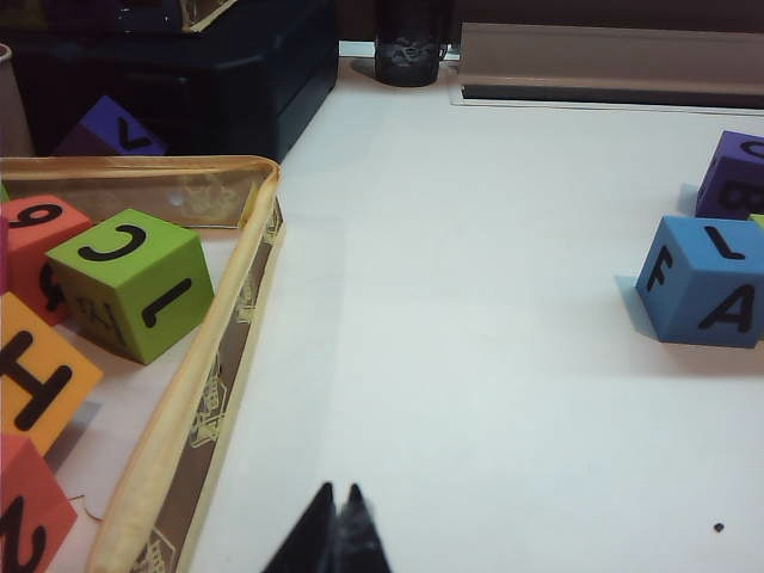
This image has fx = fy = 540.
<question>Is this statement false or true: the purple block @ (731, 193) is not to the left of the green block @ (134, 277)?
Options: false | true</question>
<answer>true</answer>
<question>After rotating the image 360 degrees, is the purple block @ (731, 193) on the right or left of the green block @ (134, 277)?
Options: right | left</question>
<answer>right</answer>
